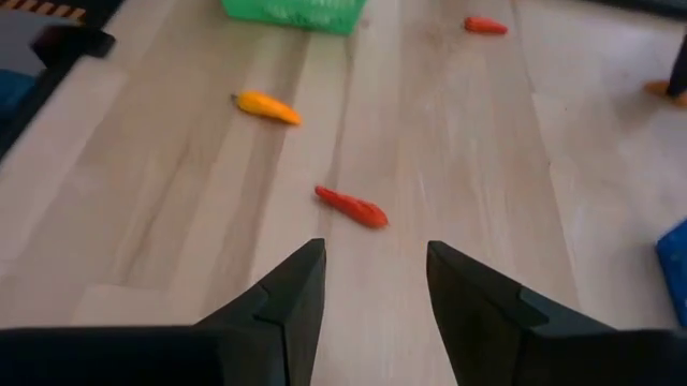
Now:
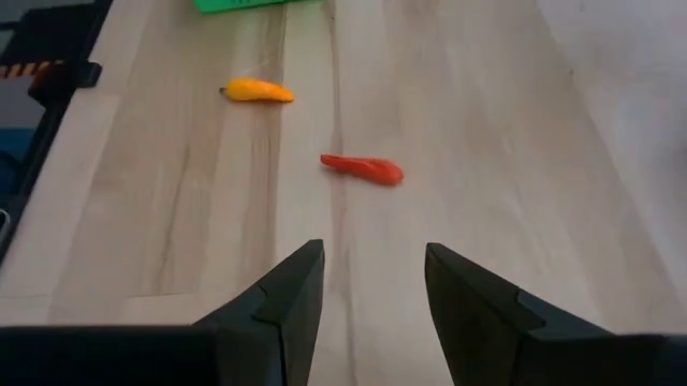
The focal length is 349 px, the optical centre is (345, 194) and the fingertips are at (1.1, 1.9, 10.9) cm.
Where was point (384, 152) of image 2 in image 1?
[373, 197]
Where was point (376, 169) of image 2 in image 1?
[363, 211]
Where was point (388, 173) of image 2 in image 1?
[373, 216]
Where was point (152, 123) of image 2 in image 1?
[156, 111]
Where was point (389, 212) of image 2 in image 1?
[367, 254]
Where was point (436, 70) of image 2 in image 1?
[435, 132]
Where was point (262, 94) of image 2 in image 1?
[272, 113]
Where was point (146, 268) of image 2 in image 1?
[119, 255]
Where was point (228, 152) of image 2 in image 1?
[226, 159]
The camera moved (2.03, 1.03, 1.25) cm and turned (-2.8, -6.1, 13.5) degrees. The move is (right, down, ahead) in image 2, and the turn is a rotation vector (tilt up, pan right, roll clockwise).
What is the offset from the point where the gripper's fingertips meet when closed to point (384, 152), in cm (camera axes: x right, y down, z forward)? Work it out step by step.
Same point in image 1: (373, 197)
Lens distortion: small
With the camera's turn undone = (373, 197) rotated by (2.8, 6.1, -13.5) degrees = (408, 169)
Parallax in x = 408 - 384 = 24 px
Pixels from centre = 408 - 345 = 63 px
Depth = (focal length * move right - pixels from centre * move ahead) / parallax = (349 * 2.03 - 63 * 1.25) / 24 = (708.47 - 78.75) / 24 = 629.72 / 24 = 26.2 cm
Right of the camera = (x - centre x) * depth / focal length = (384 - 345) * 26.2 / 349 = 2.9 cm
Down from the camera = (y - centre y) * depth / focal length = (152 - 194) * 26.2 / 349 = -3.2 cm
Offset = (right, down, depth) - fingertips = (2.9, -3.2, 26.2) - (1.1, 1.9, 10.9) = (1.8, -5.1, 15.3) cm
Between the fingers? no
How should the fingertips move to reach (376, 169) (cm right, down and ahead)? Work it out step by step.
Same point in image 1: (363, 211)
Lens distortion: small
With the camera's turn undone = (363, 211) rotated by (2.8, 6.1, -13.5) degrees = (402, 185)
Parallax in x = 402 - 376 = 26 px
Pixels from centre = 402 - 345 = 57 px
Depth = (focal length * move right - pixels from centre * move ahead) / parallax = (349 * 2.03 - 57 * 1.25) / 26 = (708.47 - 71.25) / 26 = 637.22 / 26 = 24.5 cm
Right of the camera = (x - centre x) * depth / focal length = (376 - 345) * 24.5 / 349 = 2.2 cm
Down from the camera = (y - centre y) * depth / focal length = (169 - 194) * 24.5 / 349 = -1.8 cm
Offset = (right, down, depth) - fingertips = (2.2, -1.8, 24.5) - (1.1, 1.9, 10.9) = (1.1, -3.7, 13.6) cm
Between the fingers? no
